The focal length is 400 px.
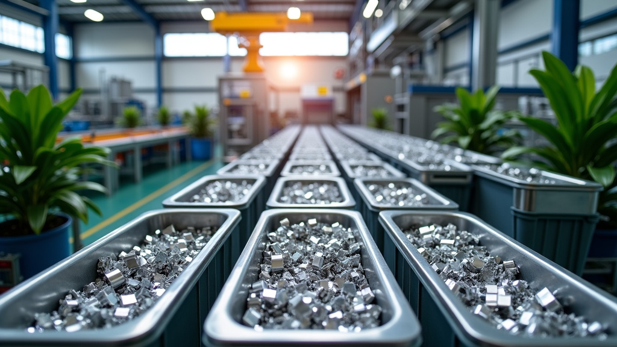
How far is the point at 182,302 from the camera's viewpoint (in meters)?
0.87

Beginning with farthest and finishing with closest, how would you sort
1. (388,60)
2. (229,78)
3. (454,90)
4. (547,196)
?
(388,60), (229,78), (454,90), (547,196)

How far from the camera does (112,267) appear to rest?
1070mm

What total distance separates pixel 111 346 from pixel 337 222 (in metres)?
0.93

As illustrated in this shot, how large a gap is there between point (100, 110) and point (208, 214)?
13584 millimetres

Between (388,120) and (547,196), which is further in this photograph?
(388,120)

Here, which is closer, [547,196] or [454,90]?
[547,196]

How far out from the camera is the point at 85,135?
579cm

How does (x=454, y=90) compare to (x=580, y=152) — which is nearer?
(x=580, y=152)

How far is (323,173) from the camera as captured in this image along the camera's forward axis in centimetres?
238

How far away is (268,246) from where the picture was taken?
123 centimetres

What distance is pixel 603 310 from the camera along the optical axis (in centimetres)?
77

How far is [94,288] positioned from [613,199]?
232 centimetres

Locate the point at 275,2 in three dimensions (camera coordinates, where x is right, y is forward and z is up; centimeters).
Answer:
(-122, 1441, 624)

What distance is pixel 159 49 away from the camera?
55.2ft

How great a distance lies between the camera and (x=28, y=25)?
14.8 metres

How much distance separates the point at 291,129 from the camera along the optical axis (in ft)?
25.5

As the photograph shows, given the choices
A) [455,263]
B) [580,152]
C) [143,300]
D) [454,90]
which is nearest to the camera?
[143,300]

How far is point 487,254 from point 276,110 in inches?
407

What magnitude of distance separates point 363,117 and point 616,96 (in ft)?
19.9

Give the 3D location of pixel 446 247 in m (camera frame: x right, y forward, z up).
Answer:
(0.43, 1.24, -0.23)

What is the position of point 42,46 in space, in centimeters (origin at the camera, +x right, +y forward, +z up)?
(-1046, 1558, 499)

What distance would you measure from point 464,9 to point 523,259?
4811mm
